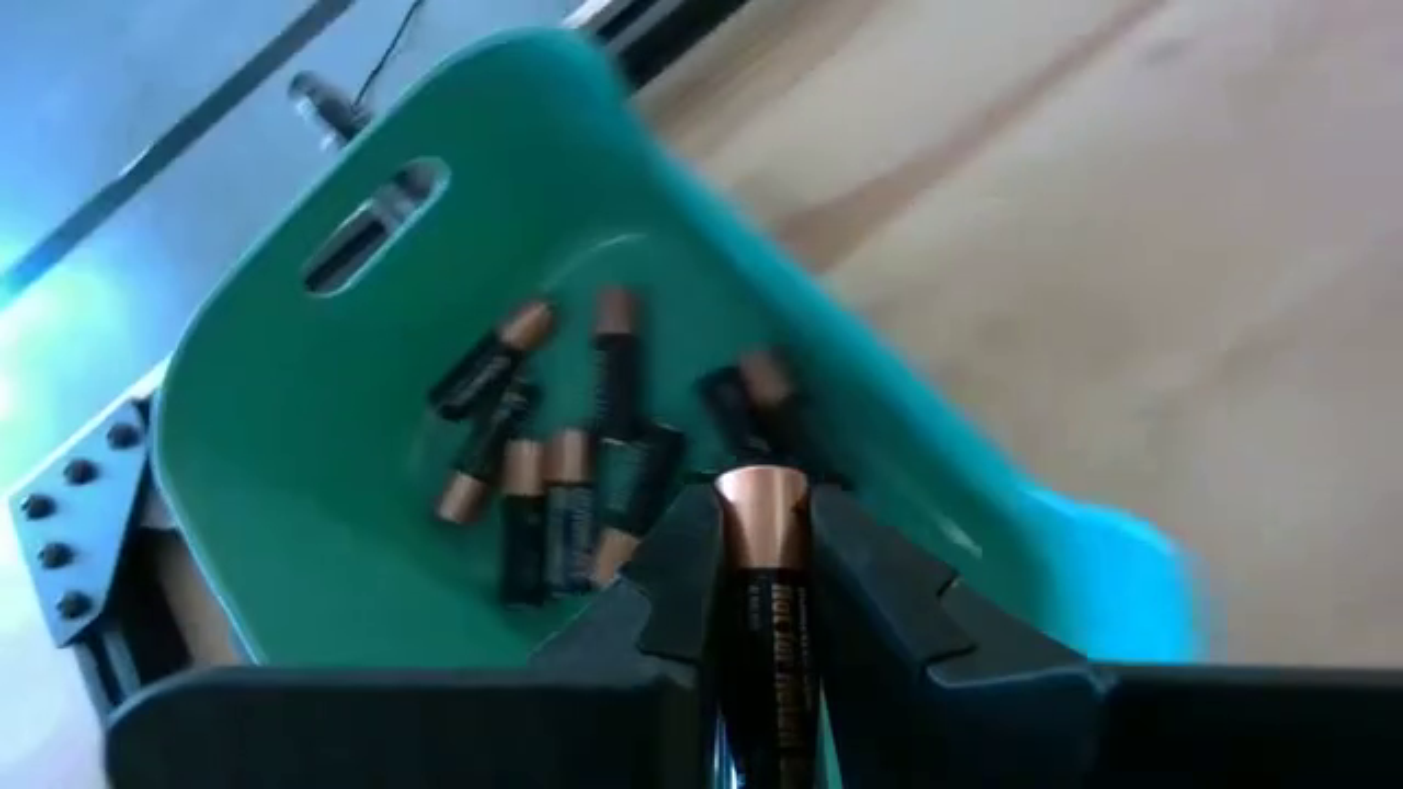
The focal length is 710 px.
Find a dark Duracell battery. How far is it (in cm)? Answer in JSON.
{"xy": [465, 391], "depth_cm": 22.4}
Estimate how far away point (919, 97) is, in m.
0.23
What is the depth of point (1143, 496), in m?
0.19
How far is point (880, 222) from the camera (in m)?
0.22
